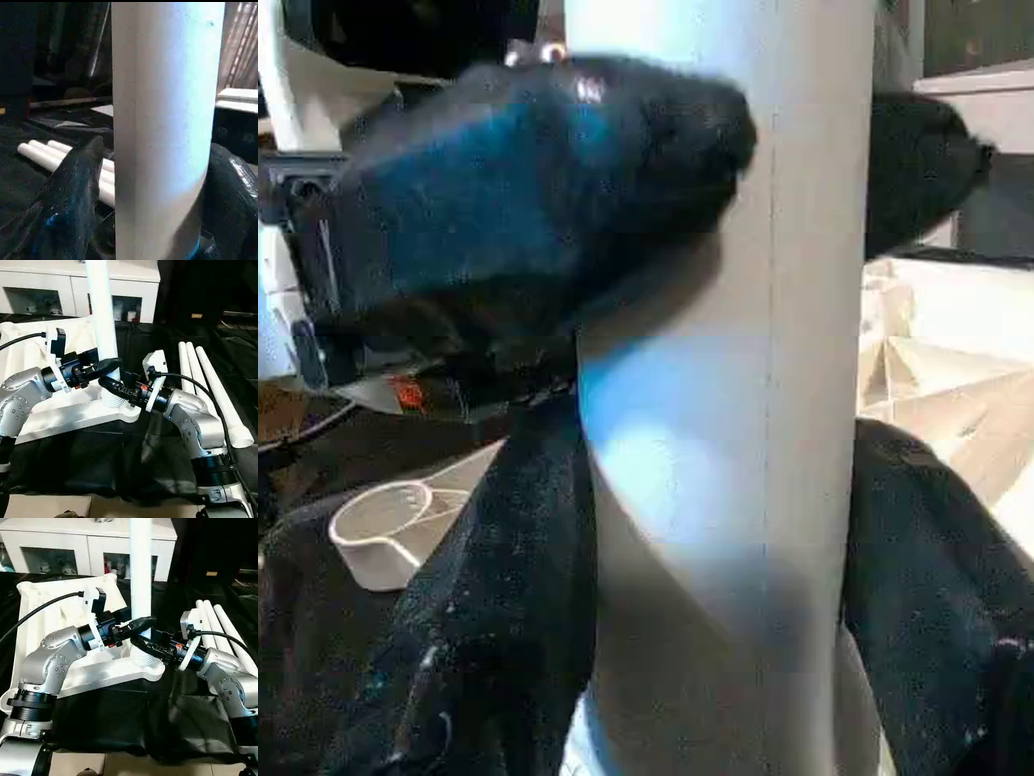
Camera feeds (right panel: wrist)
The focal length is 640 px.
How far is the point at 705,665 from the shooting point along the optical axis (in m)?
0.084

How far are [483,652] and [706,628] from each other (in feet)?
0.108

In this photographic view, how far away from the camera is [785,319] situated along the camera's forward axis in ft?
0.246

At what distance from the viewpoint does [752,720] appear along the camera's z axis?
3.36 inches

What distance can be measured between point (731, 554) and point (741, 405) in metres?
0.019

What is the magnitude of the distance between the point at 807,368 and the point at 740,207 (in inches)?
0.81

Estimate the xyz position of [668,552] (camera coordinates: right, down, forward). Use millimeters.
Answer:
(3, 21, 82)

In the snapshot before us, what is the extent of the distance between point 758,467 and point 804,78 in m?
0.045

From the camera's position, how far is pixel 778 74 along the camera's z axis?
0.069m

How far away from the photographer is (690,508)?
0.261ft

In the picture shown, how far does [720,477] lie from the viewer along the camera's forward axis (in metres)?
0.078

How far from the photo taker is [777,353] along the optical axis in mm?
75

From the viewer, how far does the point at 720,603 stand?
0.267 feet

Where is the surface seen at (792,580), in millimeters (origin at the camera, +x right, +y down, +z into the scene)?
(19, 25, 82)

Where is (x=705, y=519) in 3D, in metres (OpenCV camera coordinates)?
(0.007, 0.016, 0.079)

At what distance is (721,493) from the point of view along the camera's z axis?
0.257ft
